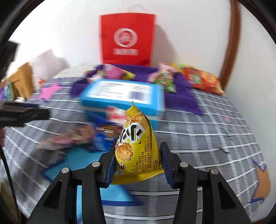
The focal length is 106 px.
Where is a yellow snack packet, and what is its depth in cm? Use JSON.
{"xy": [136, 146], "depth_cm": 8.2}
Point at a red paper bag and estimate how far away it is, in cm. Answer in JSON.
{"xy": [126, 38], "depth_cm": 33.6}
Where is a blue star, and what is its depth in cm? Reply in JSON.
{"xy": [82, 157], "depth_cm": 14.9}
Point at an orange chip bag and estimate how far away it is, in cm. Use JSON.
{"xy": [201, 79], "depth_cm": 35.4}
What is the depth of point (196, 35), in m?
0.379
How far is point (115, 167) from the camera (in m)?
0.087
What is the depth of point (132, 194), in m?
0.115
